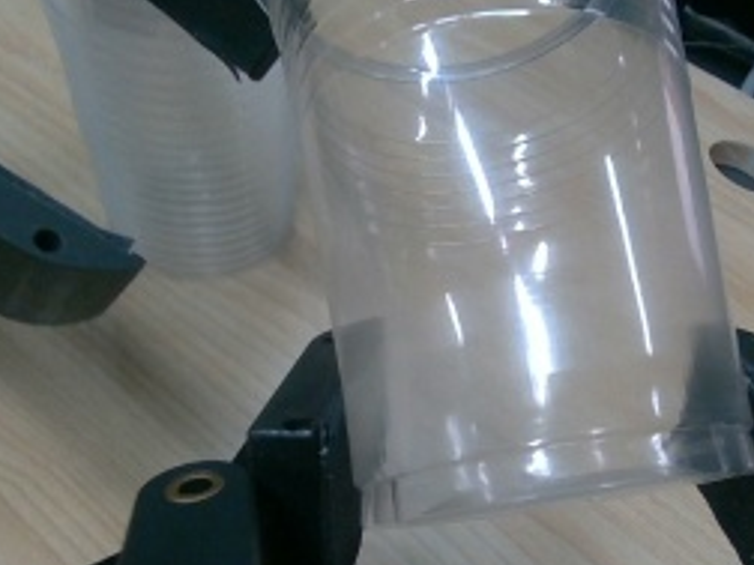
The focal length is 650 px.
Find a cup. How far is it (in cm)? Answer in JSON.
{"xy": [537, 351], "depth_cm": 7.2}
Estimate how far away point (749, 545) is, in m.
0.085
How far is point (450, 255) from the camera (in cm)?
7.4
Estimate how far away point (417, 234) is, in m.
0.074
